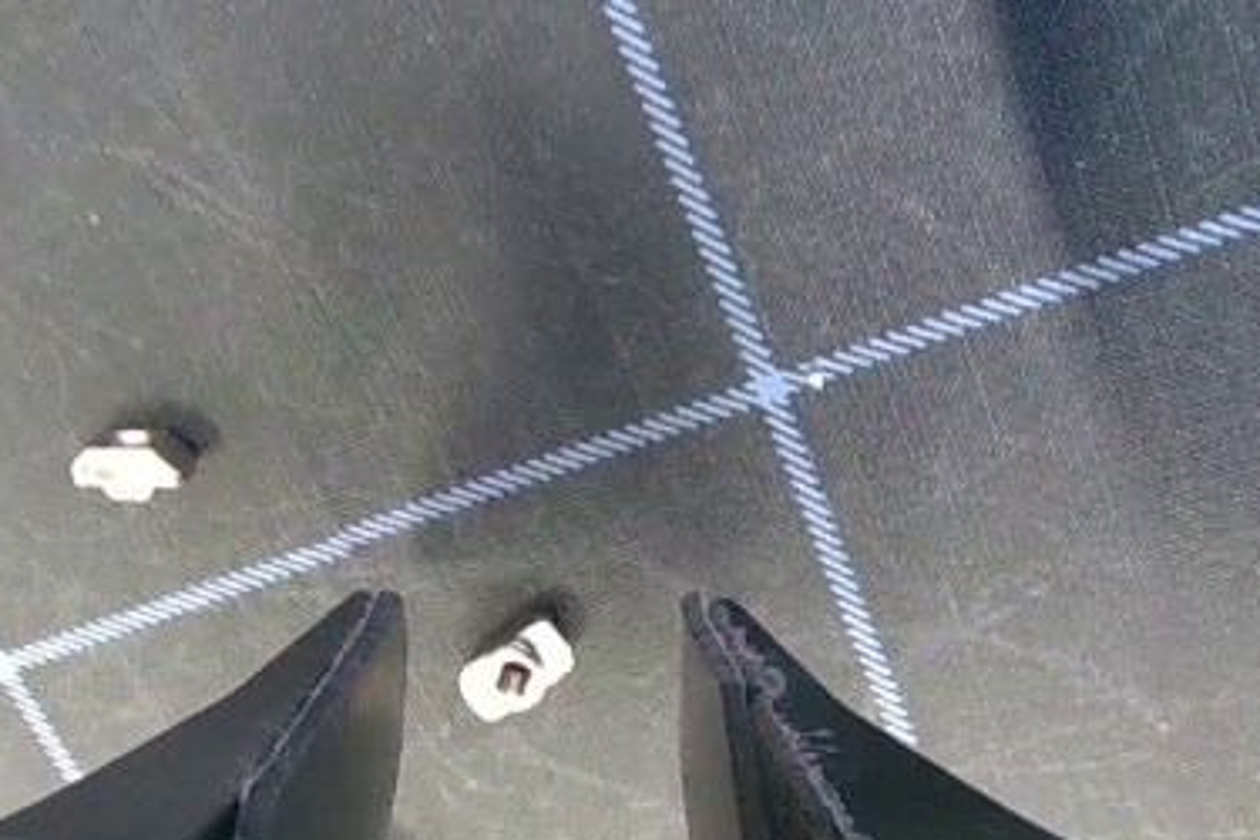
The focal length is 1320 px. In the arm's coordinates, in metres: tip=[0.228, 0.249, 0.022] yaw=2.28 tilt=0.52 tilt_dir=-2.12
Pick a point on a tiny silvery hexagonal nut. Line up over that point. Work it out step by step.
Tiny silvery hexagonal nut: pixel (129, 465)
Going straight down, the gripper lands at: (555, 598)
Error right in the picture ≈ -0.049 m
Error up in the picture ≈ 0.017 m
Picture right, in the arm's axes = (cos(yaw), sin(yaw)) = (cos(2.28), sin(2.28)) = (-0.651, 0.759)
Picture up, in the arm's axes = (-sin(yaw), cos(yaw)) = (-0.759, -0.651)
Move = error right × picture right + error up × picture up = -0.049 × (-0.651, 0.759) + 0.017 × (-0.759, -0.651) = (0.019, -0.048) m
Goal = tip + move = (0.228, 0.249) + (0.019, -0.048) = (0.247, 0.201) m
Length of the move = √(0.019² + (-0.048)²) = 0.052 m
Lined up already (within 0.02 m)? 0.052 ≥ 0.02, so no
